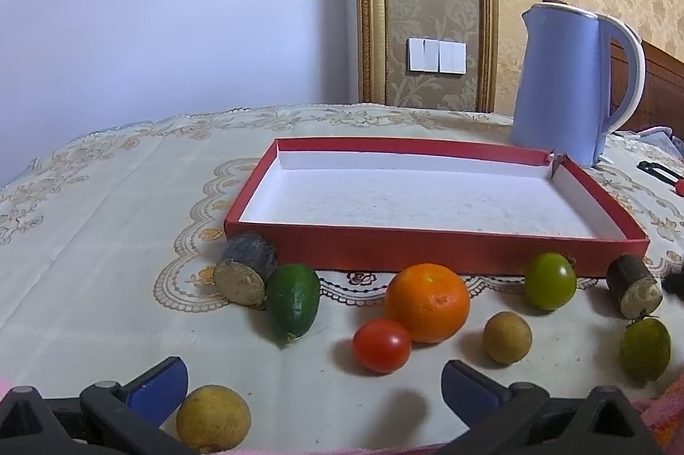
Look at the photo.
From the camera's viewpoint, the closer of the yellow fruit at pixel (508, 335) and the blue kettle at pixel (562, 102) is the yellow fruit.
The small cucumber at pixel (293, 290) is approximately 0.027 meters in width.
Between the blue kettle at pixel (562, 102) and the yellow fruit at pixel (508, 335), the distance is 0.418 meters.
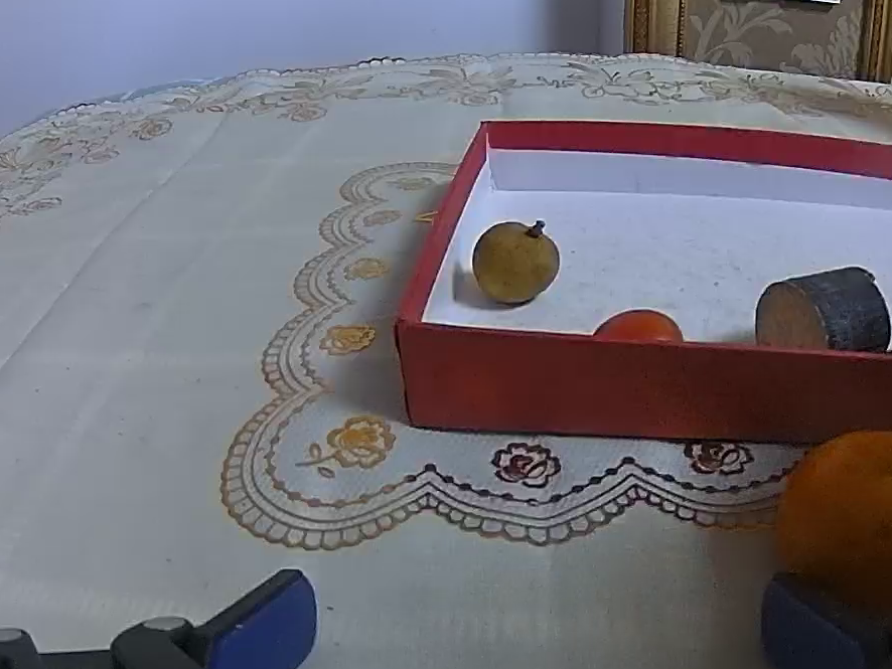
From the camera's viewpoint, the closer of the small brown fruit at pixel (512, 259) and the orange at pixel (871, 522) is the orange.
The small brown fruit at pixel (512, 259) is approximately 0.029 meters in width.
Between the red box at pixel (647, 209) and the orange at pixel (871, 522), the distance is 0.212 meters.
